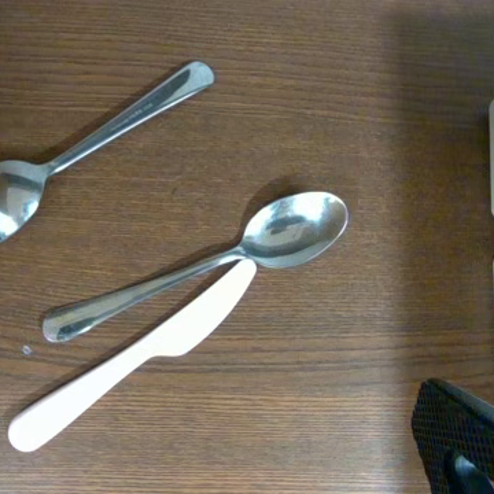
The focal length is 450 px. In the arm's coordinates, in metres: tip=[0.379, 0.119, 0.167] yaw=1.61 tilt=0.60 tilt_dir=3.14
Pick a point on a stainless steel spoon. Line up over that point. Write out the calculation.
Stainless steel spoon: at (91, 142)
Spot straight below the gripper: (197, 344)
Error right in the picture ≈ -0.068 m
Error up in the picture ≈ 0.125 m
Picture right, in the arm's axes = (cos(yaw), sin(yaw)) = (cos(1.61), sin(1.61)) = (-0.039, 0.999)
Picture up, in the arm's axes = (-sin(yaw), cos(yaw)) = (-0.999, -0.039)
Move = error right * picture right + error up * picture up = -0.068 * (-0.039, 0.999) + 0.125 * (-0.999, -0.039) = (-0.122, -0.073) m
New position = tip + move = (0.379, 0.119) + (-0.122, -0.073) = (0.257, 0.046) m
Length of the move = sqrt((-0.122)^2 + (-0.073)^2) = 0.142 m
Lined up already (within 0.02 m)? 0.142 >= 0.02, so no
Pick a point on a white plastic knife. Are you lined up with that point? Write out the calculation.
White plastic knife: at (137, 360)
Spot straight below the gripper: (197, 344)
Error right in the picture ≈ -0.036 m
Error up in the picture ≈ -0.010 m
Picture right, in the arm's axes = (cos(yaw), sin(yaw)) = (cos(1.61), sin(1.61)) = (-0.039, 0.999)
Picture up, in the arm's axes = (-sin(yaw), cos(yaw)) = (-0.999, -0.039)
Move = error right * picture right + error up * picture up = -0.036 * (-0.039, 0.999) + (-0.010) * (-0.999, -0.039) = (0.011, -0.036) m
New position = tip + move = (0.379, 0.119) + (0.011, -0.036) = (0.390, 0.083) m
Length of the move = sqrt(0.011^2 + (-0.036)^2) = 0.038 m
Lined up (within 0.02 m)? 0.038 >= 0.02, so no
